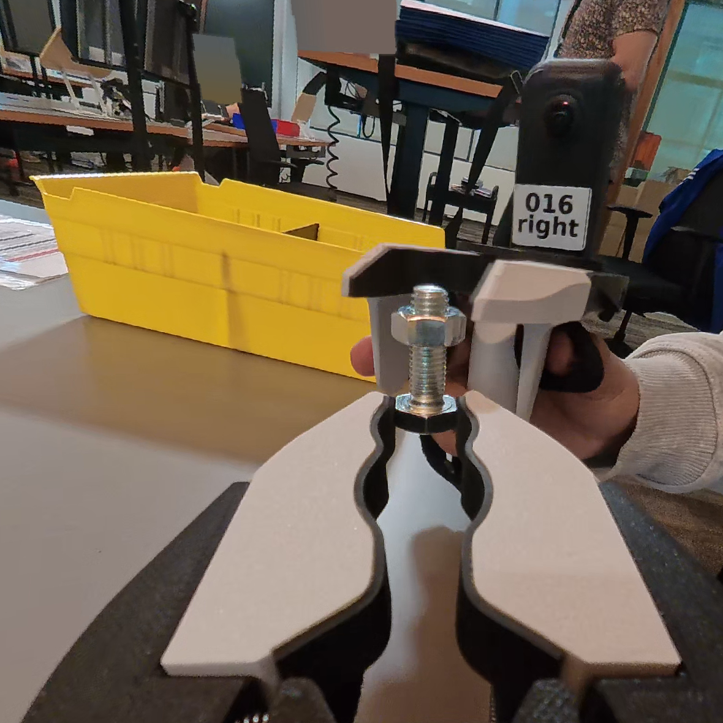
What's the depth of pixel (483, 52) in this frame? 155.5 centimetres
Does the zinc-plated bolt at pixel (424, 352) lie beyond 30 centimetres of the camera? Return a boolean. false
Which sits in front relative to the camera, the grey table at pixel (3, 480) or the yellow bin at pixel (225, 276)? the grey table
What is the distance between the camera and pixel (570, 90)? 22.7 centimetres
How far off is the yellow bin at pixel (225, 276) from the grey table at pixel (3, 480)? 19.9 centimetres
